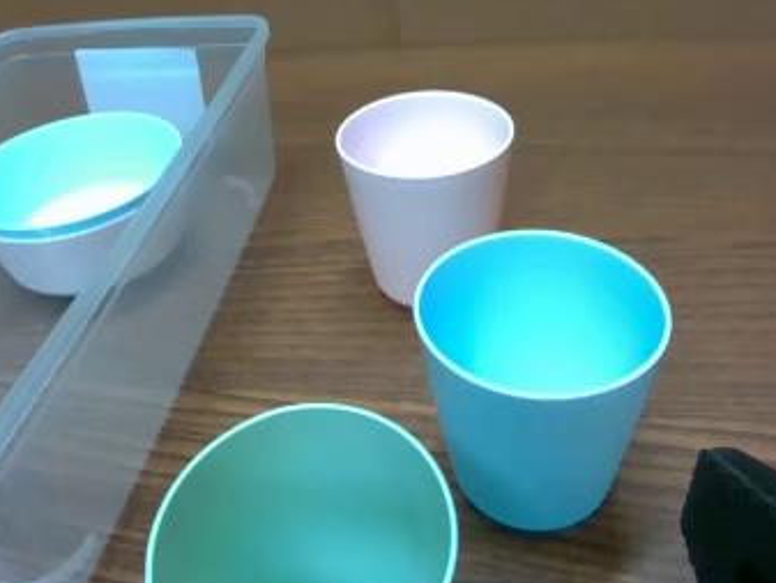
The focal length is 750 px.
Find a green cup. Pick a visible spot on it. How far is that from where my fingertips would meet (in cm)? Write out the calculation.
Where the fingertips would meet: pixel (318, 492), depth ≈ 9.5 cm
Green cup: pixel (305, 542), depth ≈ 23.0 cm
Ahead = object depth − fingertip depth = 23.0 − 9.5 = 13.5 cm
Right of the fingertips ≈ -0.5 cm
Down from the fingertips ≈ 6.5 cm
Total distance = √(ahead² + right² + down²) = √(13.5² + (-0.5)² + 6.5²) = 15.0 cm
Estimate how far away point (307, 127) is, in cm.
52.5
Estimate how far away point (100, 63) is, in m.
0.46
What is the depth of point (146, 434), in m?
0.30
